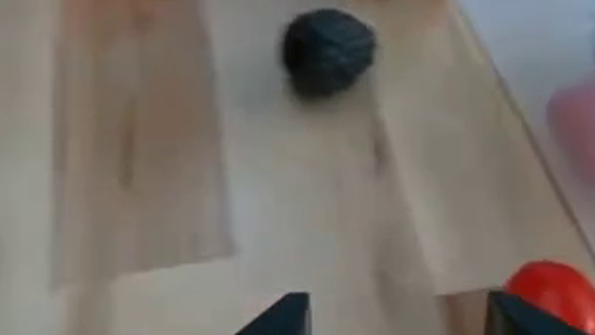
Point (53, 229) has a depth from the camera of 158 millimetres.
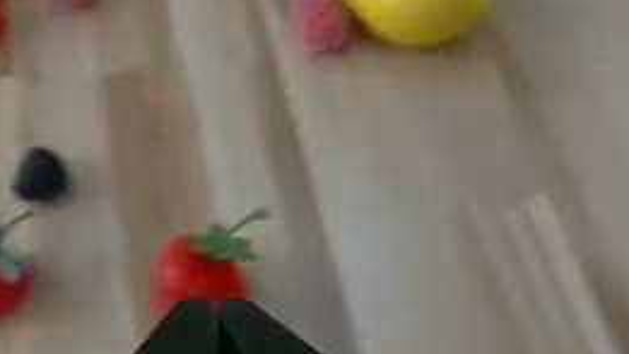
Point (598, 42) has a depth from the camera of 355 millimetres.
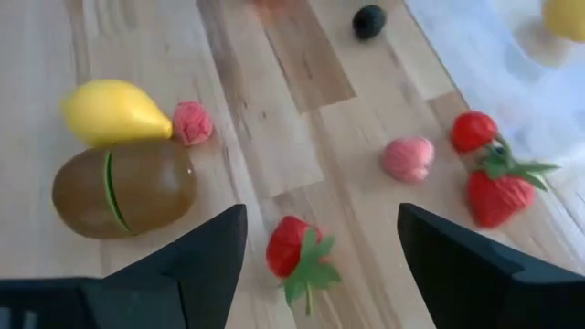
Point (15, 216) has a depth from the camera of 175 millimetres.
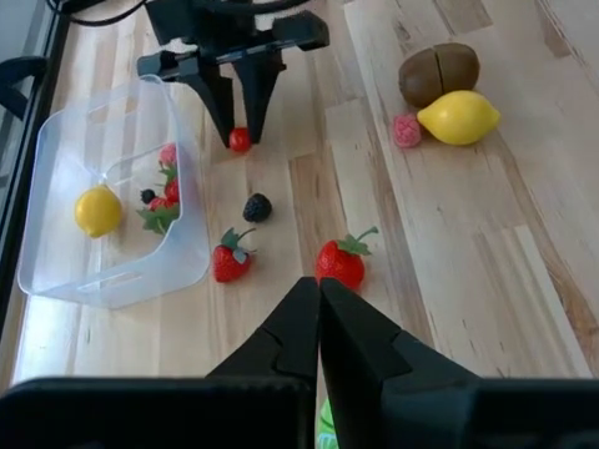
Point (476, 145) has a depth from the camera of 335 millimetres.
